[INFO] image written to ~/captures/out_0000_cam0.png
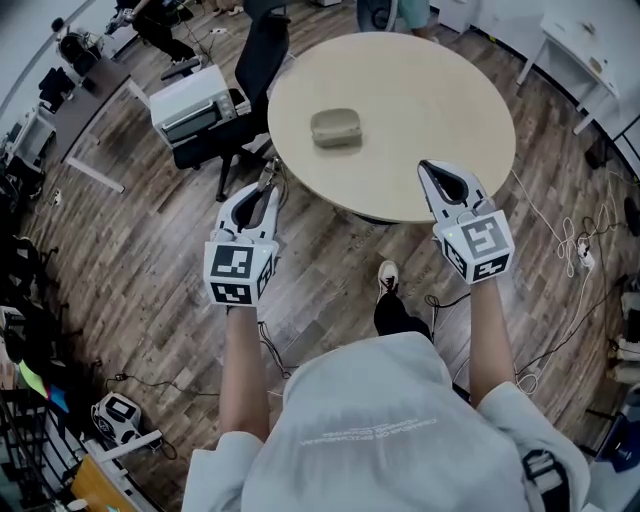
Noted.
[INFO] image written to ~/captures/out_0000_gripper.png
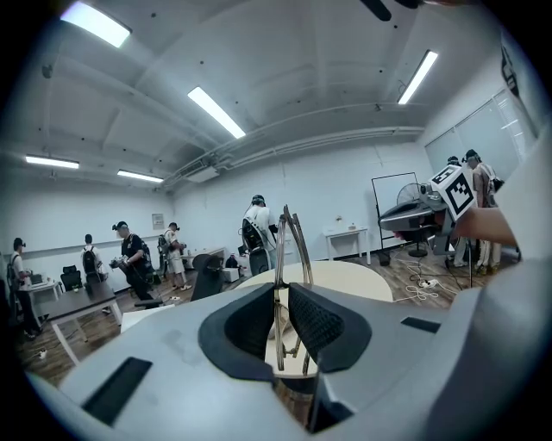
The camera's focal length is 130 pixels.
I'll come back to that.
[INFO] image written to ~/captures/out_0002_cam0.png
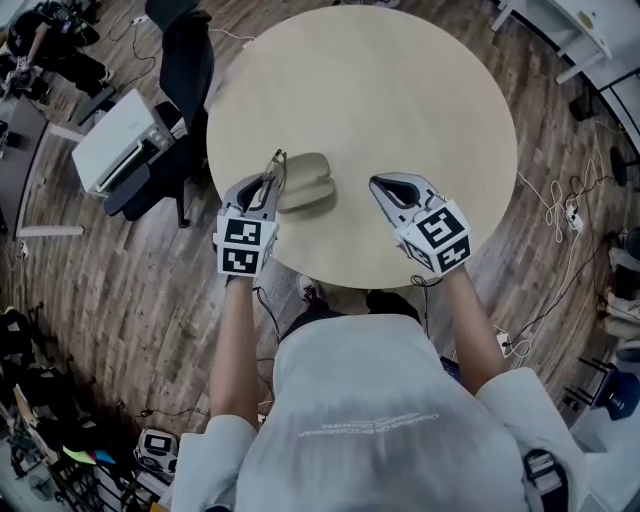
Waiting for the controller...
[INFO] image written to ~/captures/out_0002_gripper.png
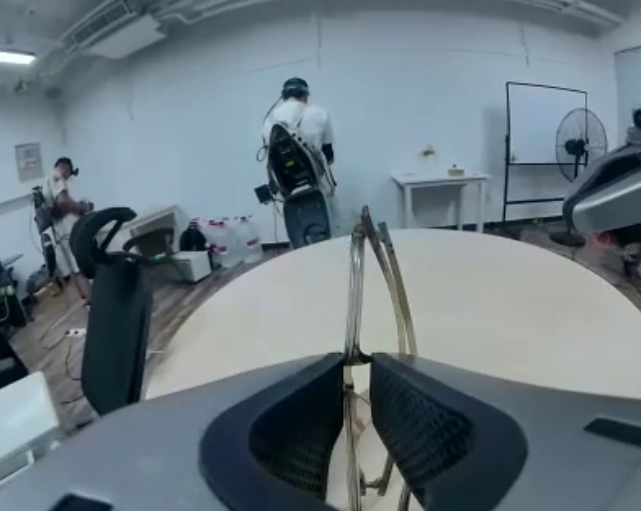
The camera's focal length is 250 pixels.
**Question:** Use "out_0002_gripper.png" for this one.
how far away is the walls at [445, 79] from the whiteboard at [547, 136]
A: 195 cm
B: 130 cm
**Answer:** B

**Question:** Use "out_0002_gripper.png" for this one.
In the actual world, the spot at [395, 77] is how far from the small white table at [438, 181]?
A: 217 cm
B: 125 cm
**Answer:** B

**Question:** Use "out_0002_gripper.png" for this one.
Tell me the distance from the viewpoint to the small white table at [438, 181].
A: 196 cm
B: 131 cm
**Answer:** A

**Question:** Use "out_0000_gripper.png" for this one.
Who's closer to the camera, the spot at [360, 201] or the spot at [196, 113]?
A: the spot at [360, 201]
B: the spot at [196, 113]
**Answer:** B

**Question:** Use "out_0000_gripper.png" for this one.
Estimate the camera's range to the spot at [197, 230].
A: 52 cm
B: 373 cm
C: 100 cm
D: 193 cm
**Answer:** B

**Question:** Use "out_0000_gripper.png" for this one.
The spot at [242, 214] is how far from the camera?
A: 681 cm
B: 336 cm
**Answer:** B

